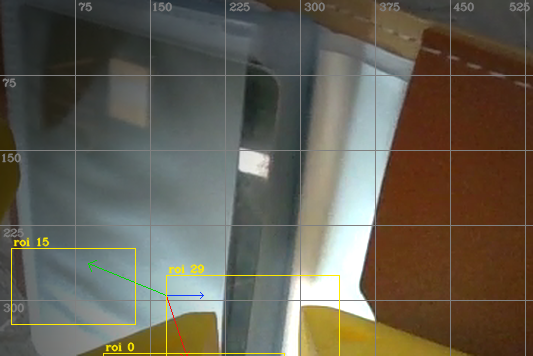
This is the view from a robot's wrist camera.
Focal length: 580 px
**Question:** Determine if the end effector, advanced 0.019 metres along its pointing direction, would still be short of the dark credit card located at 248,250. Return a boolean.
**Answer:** false

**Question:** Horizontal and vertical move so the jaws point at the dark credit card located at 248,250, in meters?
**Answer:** 0.002 left, 0.011 up

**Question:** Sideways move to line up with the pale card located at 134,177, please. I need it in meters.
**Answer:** 0.022 left

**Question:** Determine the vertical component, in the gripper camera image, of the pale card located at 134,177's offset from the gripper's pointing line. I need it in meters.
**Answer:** 0.018 up

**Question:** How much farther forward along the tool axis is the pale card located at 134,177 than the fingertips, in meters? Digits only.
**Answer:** 0.020

